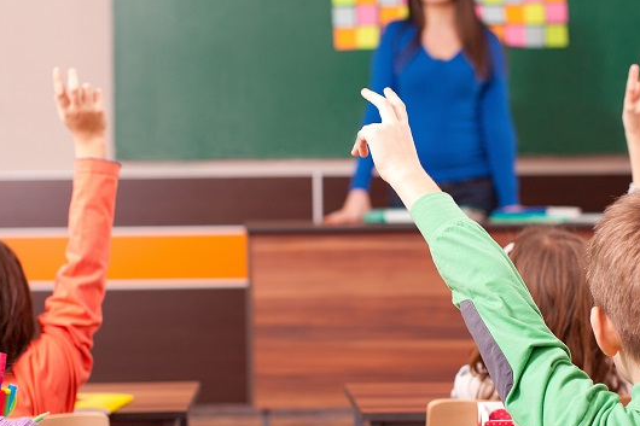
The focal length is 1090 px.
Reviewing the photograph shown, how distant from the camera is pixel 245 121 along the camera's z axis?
198 inches

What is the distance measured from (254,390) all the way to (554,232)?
1907 mm

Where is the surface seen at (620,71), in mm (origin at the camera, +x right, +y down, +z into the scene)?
(1407, -663, 5068)

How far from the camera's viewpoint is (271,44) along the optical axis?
16.5ft

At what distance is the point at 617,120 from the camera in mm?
5078

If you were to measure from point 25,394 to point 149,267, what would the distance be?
3.17 m

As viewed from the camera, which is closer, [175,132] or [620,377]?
[620,377]

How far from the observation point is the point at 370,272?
3.63m

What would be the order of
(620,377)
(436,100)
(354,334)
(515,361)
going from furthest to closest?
(436,100)
(354,334)
(620,377)
(515,361)

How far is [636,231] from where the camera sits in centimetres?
114

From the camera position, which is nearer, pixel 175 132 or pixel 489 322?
pixel 489 322

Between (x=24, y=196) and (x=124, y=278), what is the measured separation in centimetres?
58

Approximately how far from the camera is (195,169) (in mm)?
5045

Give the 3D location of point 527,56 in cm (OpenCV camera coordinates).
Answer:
(97, -73, 509)

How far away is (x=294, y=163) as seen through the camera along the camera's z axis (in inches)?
200

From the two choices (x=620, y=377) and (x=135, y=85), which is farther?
(x=135, y=85)

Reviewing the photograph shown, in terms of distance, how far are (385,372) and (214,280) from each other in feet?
5.39

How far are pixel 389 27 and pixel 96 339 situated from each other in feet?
6.34

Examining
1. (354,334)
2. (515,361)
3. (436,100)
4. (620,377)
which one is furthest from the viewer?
(436,100)

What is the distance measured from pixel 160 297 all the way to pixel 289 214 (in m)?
0.70

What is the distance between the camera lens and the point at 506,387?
1159 mm

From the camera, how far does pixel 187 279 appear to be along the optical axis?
507 centimetres

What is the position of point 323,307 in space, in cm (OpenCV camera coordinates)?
(1, 31, 362)
